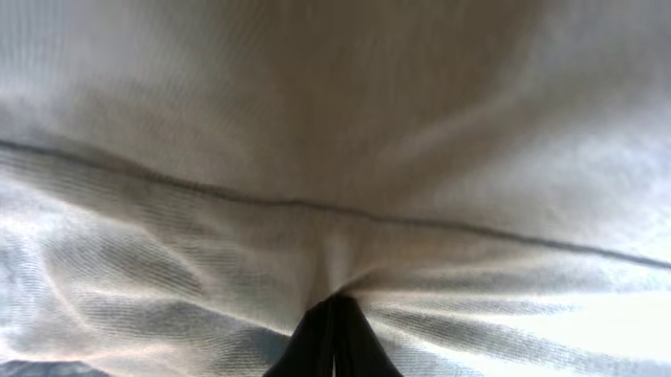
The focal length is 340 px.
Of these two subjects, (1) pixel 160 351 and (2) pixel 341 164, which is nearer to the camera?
(2) pixel 341 164

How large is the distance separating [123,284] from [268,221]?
1.89 inches

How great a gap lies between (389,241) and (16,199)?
100mm

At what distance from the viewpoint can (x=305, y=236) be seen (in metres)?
0.093

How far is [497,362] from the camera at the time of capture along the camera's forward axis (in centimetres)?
10.6

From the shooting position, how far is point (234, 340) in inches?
4.23

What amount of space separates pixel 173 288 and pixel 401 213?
0.069 metres

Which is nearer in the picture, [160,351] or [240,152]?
[240,152]

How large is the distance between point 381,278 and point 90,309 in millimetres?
90

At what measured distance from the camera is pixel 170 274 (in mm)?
97

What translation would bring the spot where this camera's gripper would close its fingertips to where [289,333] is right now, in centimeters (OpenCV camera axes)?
(-1.3, 1.1, 0.9)

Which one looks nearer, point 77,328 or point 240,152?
point 240,152

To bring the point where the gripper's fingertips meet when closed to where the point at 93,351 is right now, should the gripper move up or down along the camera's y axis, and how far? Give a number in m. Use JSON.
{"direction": "down", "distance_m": 0.020}

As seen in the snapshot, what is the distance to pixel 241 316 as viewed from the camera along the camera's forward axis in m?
0.104

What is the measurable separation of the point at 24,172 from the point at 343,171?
8.1cm

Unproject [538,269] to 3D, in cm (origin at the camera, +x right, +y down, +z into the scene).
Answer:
(5.4, 2.2, 9.1)

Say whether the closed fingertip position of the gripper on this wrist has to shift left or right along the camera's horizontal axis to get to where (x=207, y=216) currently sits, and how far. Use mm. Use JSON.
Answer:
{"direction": "left", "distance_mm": 34}

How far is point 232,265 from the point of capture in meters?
0.096

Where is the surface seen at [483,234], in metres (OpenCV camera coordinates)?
(0.038, 0.012, 0.089)

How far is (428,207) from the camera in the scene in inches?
3.46

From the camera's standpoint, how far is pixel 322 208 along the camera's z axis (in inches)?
3.57

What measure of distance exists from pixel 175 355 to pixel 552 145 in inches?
4.82

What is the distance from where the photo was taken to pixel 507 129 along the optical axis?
0.076m

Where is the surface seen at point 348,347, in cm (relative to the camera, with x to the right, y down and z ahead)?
(0.2, 3.0, 6.4)

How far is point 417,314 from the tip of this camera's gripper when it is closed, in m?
0.025
